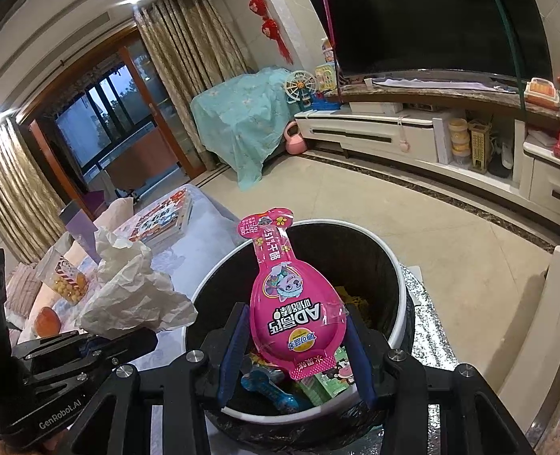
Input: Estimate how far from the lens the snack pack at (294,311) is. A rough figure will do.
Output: ~10 cm
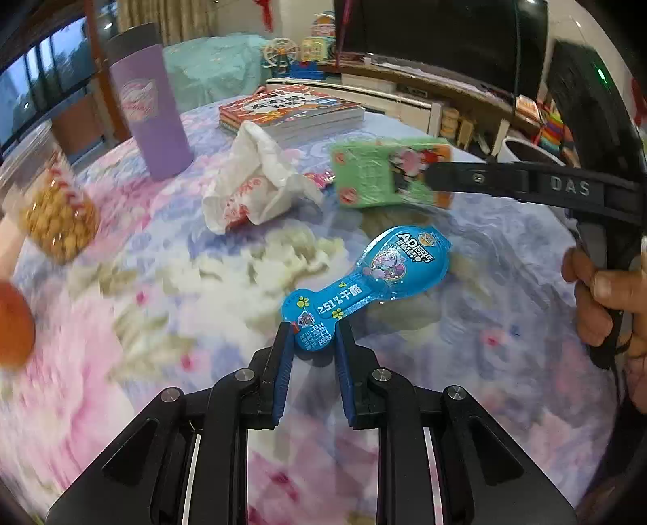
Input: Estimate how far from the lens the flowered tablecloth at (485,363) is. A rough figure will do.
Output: ~11 cm
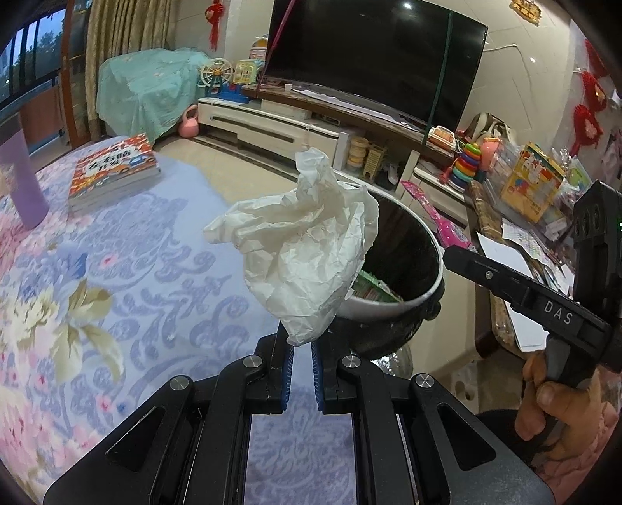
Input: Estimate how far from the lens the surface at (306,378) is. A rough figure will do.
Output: ~16 cm
